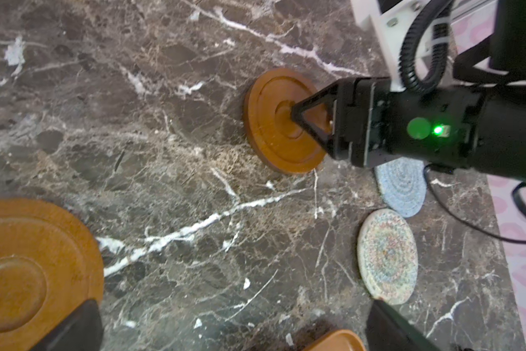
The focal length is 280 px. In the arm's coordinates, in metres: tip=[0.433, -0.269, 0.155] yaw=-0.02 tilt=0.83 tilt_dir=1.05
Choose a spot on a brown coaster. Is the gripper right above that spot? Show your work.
Brown coaster: at (281, 144)
Spot straight below the gripper: (144, 268)
Offset right in the image ≈ 0.127 m
Offset up in the image ≈ 0.106 m
Image right, in the arm's axes = (cos(yaw), sin(yaw)) = (cos(-0.02), sin(-0.02)) = (1.000, -0.020)
Image up, in the arm's axes = (-sin(yaw), cos(yaw)) = (0.020, 1.000)
Move = offset right · image right + offset up · image up = 0.127 · (1.000, -0.020) + 0.106 · (0.020, 1.000) = (0.129, 0.103) m
Target = tip + move = (0.433, -0.269) + (0.129, 0.103) = (0.562, -0.166) m
Length of the move = √(0.129² + 0.103²) = 0.165 m
Lined up (within 0.02 m)? 0.165 ≥ 0.02, so no
